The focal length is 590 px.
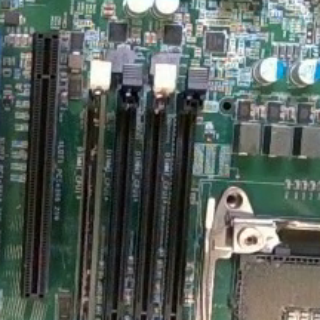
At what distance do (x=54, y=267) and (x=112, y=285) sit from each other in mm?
21

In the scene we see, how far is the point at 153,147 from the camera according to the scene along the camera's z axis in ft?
0.664

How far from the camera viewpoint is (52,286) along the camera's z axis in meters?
0.202

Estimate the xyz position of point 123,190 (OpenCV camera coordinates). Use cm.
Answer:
(-1.3, 1.0, 20.2)

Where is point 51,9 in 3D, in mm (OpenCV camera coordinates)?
(-37, -51, 198)

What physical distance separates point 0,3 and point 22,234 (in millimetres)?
80

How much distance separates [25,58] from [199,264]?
0.093 m

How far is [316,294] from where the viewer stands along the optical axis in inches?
8.48

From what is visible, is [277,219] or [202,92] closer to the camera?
[202,92]

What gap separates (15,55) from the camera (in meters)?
0.196

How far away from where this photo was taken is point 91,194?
0.657ft

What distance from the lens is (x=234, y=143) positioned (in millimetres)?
210

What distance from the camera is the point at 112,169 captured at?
20.2cm

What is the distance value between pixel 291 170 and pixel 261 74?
3.5 centimetres

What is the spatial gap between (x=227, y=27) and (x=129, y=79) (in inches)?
1.73

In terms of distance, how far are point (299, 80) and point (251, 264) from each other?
64 millimetres

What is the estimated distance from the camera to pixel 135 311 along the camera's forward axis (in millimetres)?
205

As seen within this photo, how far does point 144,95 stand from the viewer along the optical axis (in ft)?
0.662

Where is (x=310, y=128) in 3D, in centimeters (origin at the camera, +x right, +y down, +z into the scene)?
(4.9, -1.0, 20.9)
